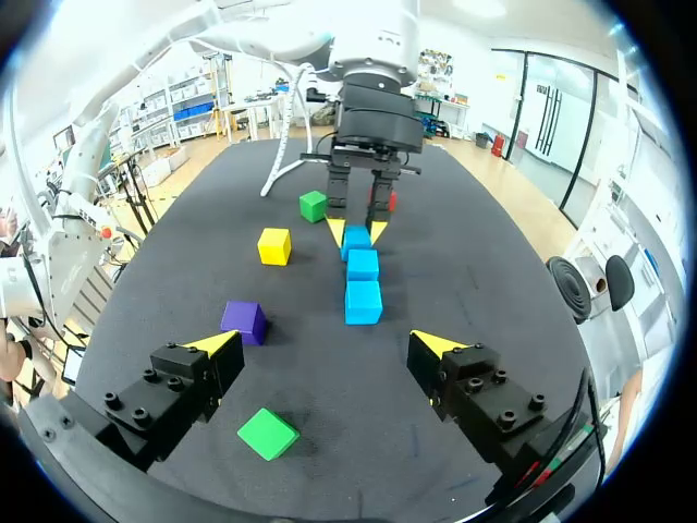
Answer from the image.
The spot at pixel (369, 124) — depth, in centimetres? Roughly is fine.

15cm

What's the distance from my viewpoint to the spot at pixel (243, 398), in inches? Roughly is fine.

6in

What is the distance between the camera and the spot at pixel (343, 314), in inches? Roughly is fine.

9in

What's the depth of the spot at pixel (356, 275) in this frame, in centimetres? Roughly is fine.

23cm

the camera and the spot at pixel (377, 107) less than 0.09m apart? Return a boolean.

False

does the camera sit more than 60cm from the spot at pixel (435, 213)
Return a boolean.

False

